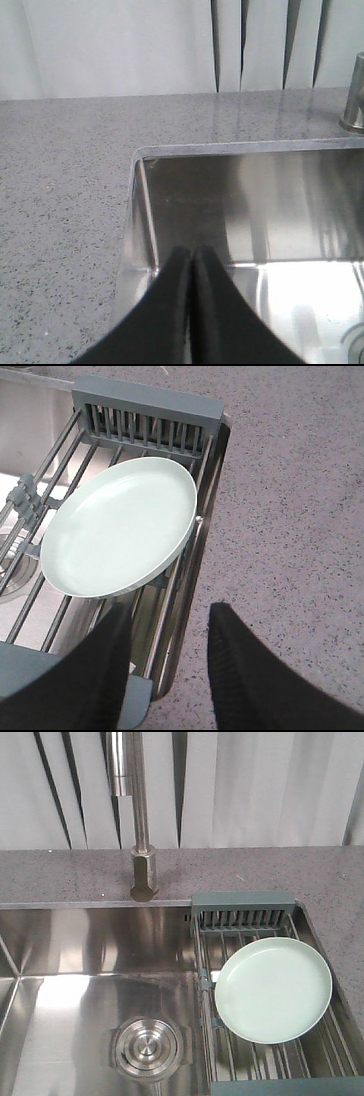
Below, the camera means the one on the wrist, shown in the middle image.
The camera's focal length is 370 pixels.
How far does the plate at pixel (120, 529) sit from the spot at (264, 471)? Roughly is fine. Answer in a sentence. The distance from the spot at (264, 471) to the plate at pixel (120, 529) is 16 centimeters.
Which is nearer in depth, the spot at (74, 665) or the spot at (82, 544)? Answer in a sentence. Of the spot at (74, 665) and the spot at (82, 544), the lower depth value goes to the spot at (74, 665).
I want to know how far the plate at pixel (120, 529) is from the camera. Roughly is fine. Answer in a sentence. From the lens, the plate at pixel (120, 529) is about 39 centimeters away.
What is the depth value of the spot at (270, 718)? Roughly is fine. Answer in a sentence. Relative to the camera, the spot at (270, 718) sits at a depth of 6 centimeters.
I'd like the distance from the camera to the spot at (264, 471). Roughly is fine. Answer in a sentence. The depth at the spot at (264, 471) is 39 centimeters.
